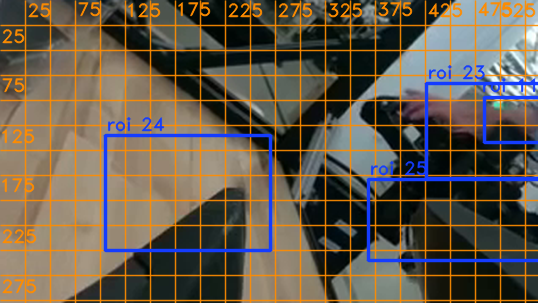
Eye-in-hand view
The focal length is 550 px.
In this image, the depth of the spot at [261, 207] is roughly 0.57 m.
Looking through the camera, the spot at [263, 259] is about 0.49 m away.
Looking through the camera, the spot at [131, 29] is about 0.60 m away.
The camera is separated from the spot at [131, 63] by 0.58 m.
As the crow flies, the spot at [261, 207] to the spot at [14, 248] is 0.30 m.
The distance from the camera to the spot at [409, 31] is 0.69 m.
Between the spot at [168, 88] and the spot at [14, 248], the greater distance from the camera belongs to the spot at [168, 88].
